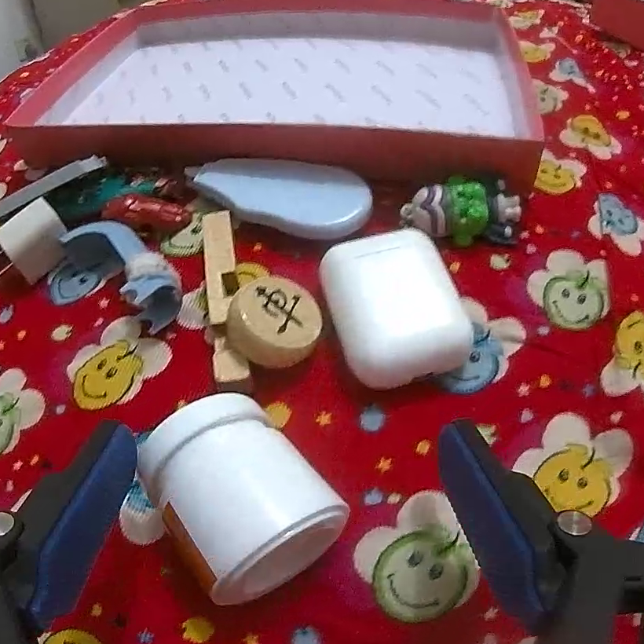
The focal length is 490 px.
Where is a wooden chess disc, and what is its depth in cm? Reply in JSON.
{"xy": [276, 320], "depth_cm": 15.3}
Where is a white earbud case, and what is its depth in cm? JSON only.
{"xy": [393, 305], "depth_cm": 15.0}
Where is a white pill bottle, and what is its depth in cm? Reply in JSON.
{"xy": [244, 497], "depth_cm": 10.0}
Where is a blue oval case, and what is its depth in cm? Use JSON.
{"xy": [287, 195], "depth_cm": 19.4}
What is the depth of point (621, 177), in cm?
19.7
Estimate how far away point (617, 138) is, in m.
0.217
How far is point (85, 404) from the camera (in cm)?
15.8
